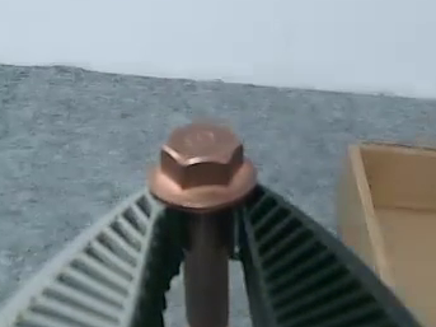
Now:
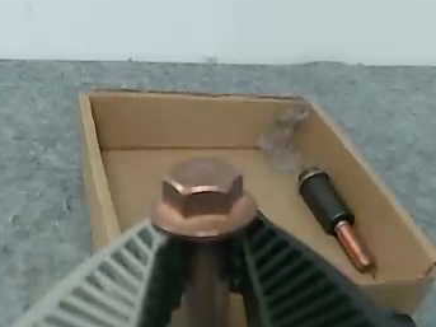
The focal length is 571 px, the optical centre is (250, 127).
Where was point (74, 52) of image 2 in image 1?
[322, 82]
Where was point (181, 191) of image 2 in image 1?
moved
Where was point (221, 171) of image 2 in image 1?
moved
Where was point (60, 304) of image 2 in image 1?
on the gripper
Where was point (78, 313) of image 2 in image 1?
on the gripper
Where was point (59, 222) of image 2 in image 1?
hidden
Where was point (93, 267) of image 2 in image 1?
on the gripper
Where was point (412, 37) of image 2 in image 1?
out of view
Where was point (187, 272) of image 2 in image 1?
on the gripper
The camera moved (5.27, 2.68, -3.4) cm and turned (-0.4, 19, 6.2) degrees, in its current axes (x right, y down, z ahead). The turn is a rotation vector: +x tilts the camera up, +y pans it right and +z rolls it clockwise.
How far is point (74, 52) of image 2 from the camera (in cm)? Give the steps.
In image 1: (322, 82)
Lens distortion: small
Without the rotation = (322, 82) rotated by (0.4, -19, -6.2) degrees = (125, 80)
Shift in x = 125 - 74 = 51 px
Pixels from centre = 125 - 250 = -125 px
Depth = (focal length * move right - pixels from centre * move ahead) / shift = (571 * 5.27 - (-125) * (-3.4)) / 51 = (3009.17 - 425) / 51 = 2584.17 / 51 = 50.7 cm
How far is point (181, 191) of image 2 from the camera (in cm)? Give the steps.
In image 1: it moved, so can't triangulate
Depth ≈ 11.1 cm
